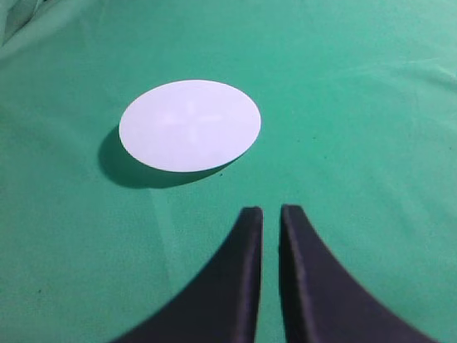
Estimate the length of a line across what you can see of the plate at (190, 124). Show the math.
Physical size ≈ 11.8 cm
Opposite edges: (119, 126), (260, 126)
Size in the image = 260 − 119 = 141 px
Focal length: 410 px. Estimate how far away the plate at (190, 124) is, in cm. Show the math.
Depth = focal length × physical size / size in the image = 410 × 11.8 / 141 = 34.3 cm
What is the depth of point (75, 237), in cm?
27.8
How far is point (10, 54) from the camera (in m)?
0.49
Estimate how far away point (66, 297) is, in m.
0.24
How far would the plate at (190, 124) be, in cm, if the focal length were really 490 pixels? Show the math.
Depth = focal length × physical size / size in the image = 490 × 11.8 / 141 = 41.0 cm
